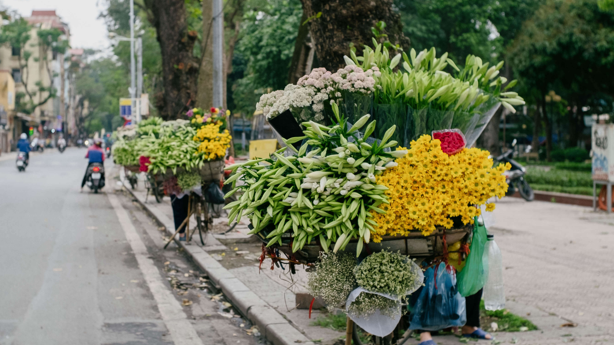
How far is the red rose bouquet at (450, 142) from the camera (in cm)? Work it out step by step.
Opposite edges: (433, 138), (464, 138)
Physical size ≈ 17.5 cm
Size in pixels = 464 - 433 = 31 px
Focal length ≈ 760 px
Distance from the camera = focal length × physical size / size in pixels = 760 × 17.5 / 31 = 429.0 cm
